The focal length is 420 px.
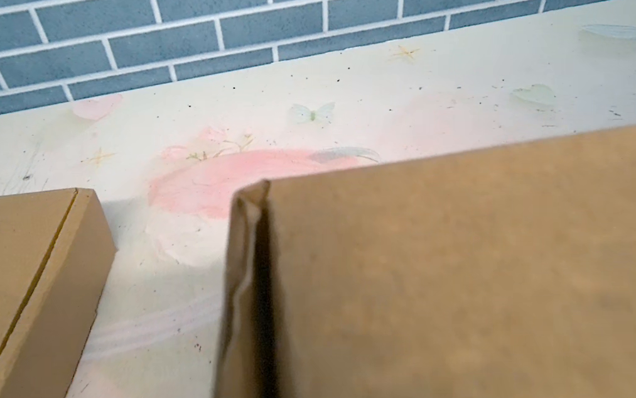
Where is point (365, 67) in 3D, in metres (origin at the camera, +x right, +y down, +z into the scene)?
(0.047, -0.130, 0.448)

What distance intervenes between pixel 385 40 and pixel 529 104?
0.207 metres

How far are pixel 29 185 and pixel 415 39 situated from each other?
1.371ft

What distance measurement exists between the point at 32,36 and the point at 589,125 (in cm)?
54.0

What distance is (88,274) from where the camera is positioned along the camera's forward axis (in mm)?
237

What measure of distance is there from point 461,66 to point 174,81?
1.000 ft

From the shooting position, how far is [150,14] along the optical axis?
0.437m

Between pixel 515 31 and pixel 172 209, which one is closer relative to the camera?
pixel 172 209

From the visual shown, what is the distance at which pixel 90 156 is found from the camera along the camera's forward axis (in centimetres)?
36.1

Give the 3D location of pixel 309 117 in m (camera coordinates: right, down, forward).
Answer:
(-0.010, -0.070, 0.386)

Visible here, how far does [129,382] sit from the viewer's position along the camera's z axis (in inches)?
8.58

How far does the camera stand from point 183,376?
22.0 cm

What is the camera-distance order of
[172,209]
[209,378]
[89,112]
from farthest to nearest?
[89,112] → [172,209] → [209,378]

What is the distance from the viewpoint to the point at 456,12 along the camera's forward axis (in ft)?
1.742

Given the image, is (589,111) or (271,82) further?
(271,82)

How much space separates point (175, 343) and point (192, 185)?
126 mm

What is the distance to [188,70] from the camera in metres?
0.488

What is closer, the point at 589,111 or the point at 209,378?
the point at 209,378

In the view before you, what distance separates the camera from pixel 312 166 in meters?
0.336

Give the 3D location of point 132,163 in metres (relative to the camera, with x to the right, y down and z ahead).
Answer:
(-0.162, -0.029, 0.350)

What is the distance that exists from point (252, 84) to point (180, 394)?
0.301 metres

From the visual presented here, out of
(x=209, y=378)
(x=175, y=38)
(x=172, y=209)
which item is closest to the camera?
(x=209, y=378)

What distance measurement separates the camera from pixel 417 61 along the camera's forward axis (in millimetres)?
450
